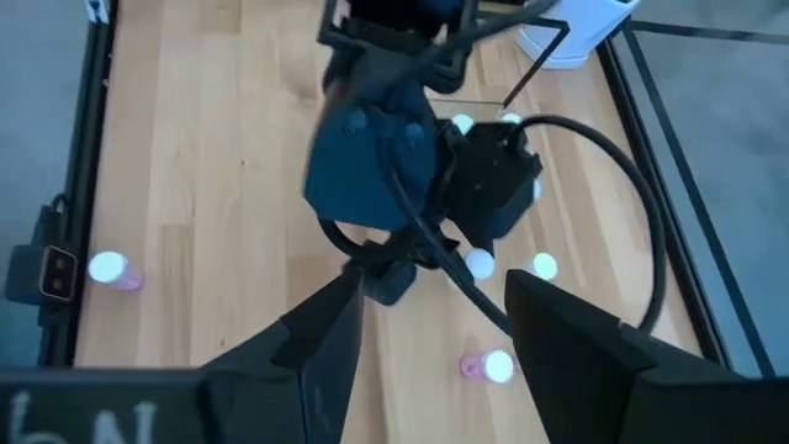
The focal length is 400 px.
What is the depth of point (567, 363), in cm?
7.5
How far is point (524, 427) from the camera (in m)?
0.39
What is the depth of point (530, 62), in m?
0.64
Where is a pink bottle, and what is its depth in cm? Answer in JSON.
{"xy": [111, 270], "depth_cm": 33.9}
